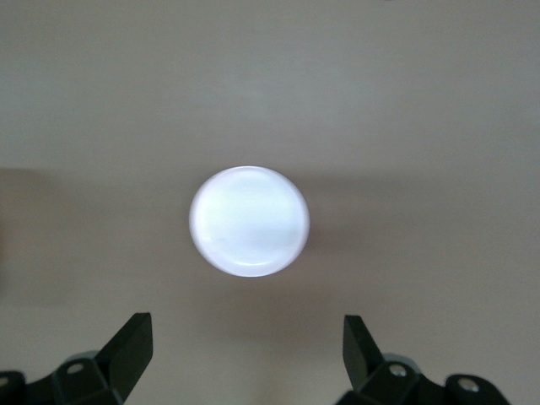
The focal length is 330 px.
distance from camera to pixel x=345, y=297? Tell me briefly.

About 55.6 cm.

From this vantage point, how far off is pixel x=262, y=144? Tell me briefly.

Its depth is about 51.4 cm.

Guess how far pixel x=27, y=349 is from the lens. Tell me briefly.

I'd estimate 62.1 cm.

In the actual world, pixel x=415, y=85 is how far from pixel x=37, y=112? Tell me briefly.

approx 59.7 cm

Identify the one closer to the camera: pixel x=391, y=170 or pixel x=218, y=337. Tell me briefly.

Going with pixel x=391, y=170.

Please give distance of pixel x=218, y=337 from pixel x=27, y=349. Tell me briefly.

roughly 37.7 cm

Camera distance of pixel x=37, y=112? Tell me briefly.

It's about 52.6 cm away.

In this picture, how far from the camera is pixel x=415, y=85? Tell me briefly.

Somewhere near 48.2 cm.

